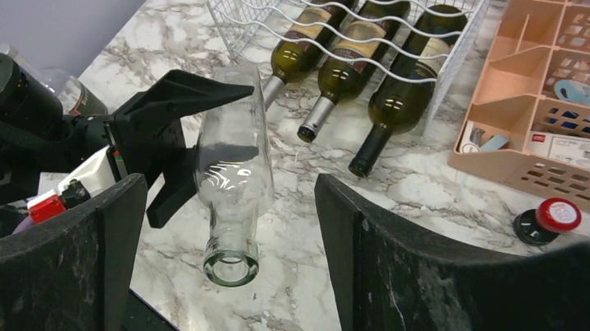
lateral correction for the red cap at <559, 217>:
Right
forward reach from the jaw tips to the red cap at <559, 217>:
0.091 meters
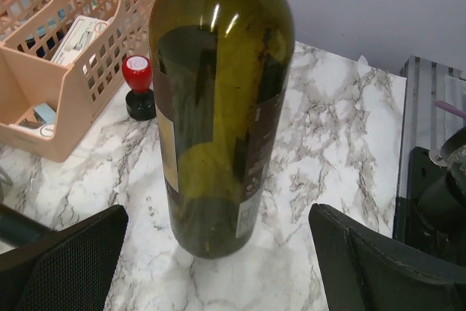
forward reach from the jaw tips to the bottle at <220, 28>:
0.058 meters
